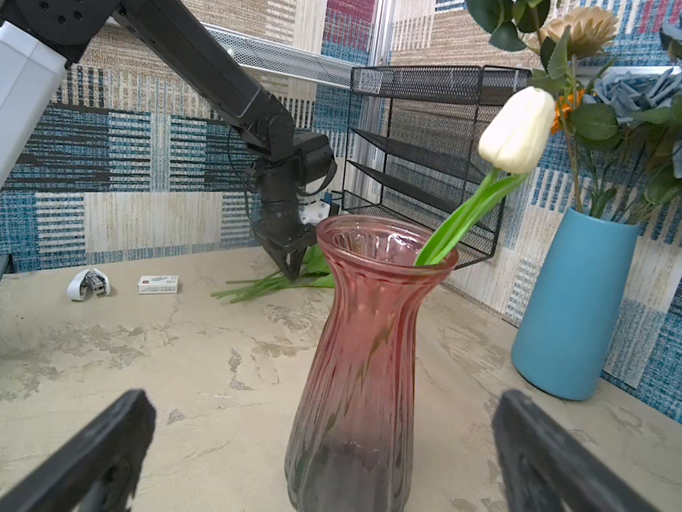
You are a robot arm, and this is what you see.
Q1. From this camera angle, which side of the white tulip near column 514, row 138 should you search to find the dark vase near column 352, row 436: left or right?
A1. left

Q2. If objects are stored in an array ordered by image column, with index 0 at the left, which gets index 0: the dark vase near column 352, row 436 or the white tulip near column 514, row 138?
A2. the dark vase

